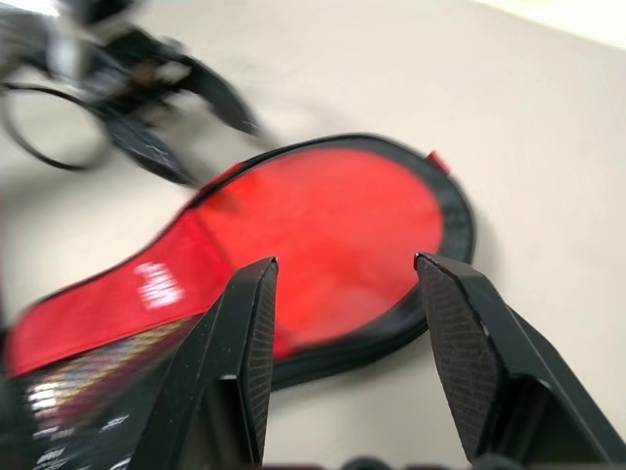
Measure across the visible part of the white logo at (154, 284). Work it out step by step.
Real span ≈ 2.0 cm
Opposite edges: (139, 290), (172, 278)
Span in pixels = √((172 - 139)² + (290 - 278)²) = 35 px
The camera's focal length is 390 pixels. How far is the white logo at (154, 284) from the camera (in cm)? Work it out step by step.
Distance = focal length · real span / span in pixels = 390 · 2.0 / 35 = 22.3 cm
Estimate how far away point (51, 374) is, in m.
0.199
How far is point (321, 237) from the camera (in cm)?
24.7
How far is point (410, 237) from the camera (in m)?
0.239
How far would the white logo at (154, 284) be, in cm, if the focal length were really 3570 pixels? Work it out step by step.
Distance = focal length · real span / span in pixels = 3570 · 2.0 / 35 = 204.0 cm
